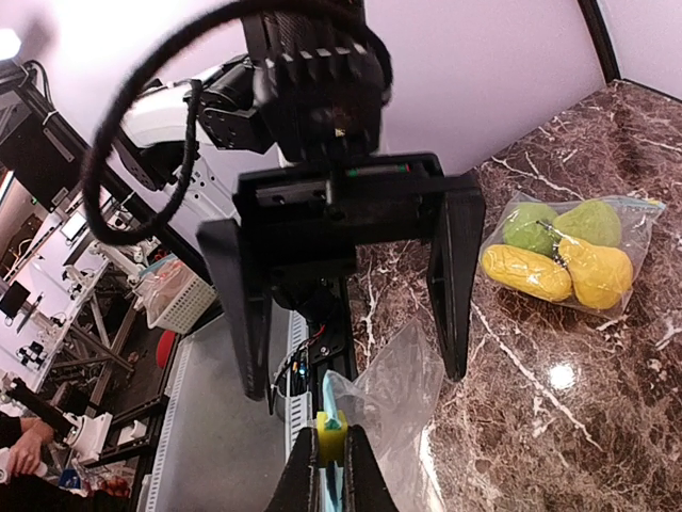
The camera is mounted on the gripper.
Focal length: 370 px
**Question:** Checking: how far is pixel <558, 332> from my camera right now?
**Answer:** 34 centimeters.

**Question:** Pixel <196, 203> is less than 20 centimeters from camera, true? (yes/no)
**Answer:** No.

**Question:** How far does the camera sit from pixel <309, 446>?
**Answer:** 8 centimeters.

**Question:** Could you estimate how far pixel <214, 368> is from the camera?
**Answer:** 73 centimeters.

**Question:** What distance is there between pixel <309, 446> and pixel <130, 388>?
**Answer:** 344 centimeters.

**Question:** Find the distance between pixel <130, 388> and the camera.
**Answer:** 279 centimeters.

